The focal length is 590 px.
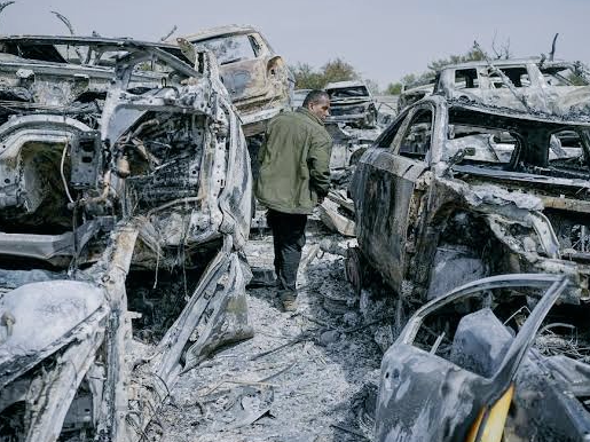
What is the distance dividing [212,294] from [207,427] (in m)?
0.84

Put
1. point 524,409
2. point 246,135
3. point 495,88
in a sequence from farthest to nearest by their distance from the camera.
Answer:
point 495,88 → point 246,135 → point 524,409

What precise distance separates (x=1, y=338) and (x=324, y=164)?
3578 mm

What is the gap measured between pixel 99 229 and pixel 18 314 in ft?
4.25

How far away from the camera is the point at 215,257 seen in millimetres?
4037

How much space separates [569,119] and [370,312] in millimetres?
2313

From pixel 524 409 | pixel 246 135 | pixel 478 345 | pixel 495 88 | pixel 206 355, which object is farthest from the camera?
pixel 495 88

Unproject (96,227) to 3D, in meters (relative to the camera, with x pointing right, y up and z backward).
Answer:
(-1.22, -0.04, -3.66)

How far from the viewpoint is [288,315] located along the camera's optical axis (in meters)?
5.44

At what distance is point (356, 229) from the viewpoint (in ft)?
18.9

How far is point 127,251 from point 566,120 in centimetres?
357

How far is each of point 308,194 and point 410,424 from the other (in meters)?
3.22

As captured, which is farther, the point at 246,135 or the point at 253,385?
the point at 246,135

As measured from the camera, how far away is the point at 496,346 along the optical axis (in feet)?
8.42

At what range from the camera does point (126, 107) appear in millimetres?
3770

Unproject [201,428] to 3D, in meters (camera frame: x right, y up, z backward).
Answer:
(-0.56, -1.23, -3.52)

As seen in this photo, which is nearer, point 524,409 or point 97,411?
point 524,409

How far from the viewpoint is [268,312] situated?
5.52 metres

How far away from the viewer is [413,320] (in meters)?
3.11

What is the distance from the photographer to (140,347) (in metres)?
3.70

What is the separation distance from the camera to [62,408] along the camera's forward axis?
237 cm

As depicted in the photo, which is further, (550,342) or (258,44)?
(258,44)

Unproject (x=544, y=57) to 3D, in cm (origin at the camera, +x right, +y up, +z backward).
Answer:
(450, 294, -1059)
